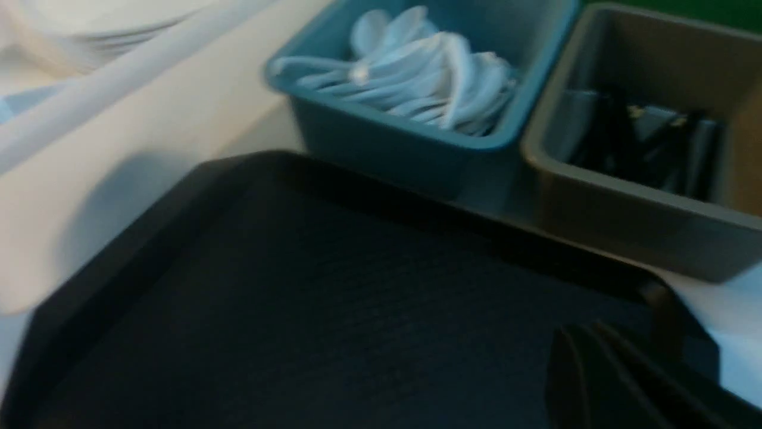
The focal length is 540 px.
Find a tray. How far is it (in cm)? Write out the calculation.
Position in the image: (358, 298)
Edges: (58, 290), (645, 290)
Size in pixels = 645 − 58 = 587 px
Actual size ≈ 44.5 cm
Distance = focal length × actual size / size in pixels = 540 × 44.5 / 587 = 40.9 cm
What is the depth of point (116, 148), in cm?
40.2
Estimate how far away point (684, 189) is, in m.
0.530
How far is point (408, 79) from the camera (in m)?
0.536
